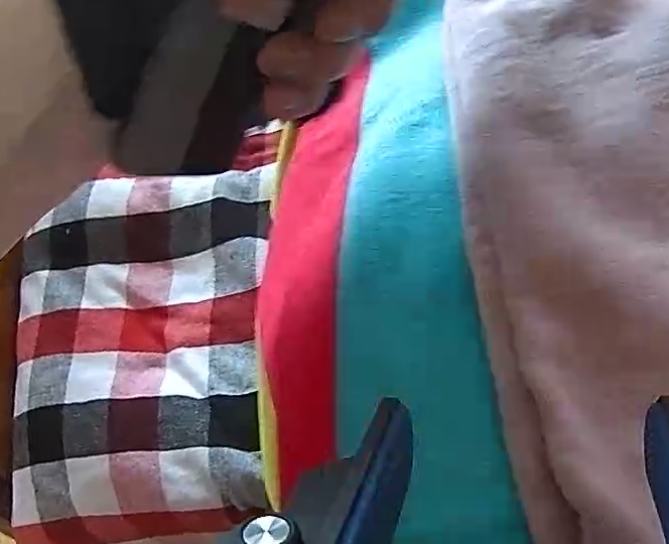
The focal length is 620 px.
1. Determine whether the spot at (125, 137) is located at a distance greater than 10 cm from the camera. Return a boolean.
true
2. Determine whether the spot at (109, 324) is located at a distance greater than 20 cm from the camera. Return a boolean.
true
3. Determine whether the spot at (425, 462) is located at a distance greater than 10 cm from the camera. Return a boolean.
true
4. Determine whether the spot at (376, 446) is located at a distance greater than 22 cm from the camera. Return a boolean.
false
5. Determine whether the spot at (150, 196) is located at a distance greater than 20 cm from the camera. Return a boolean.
true
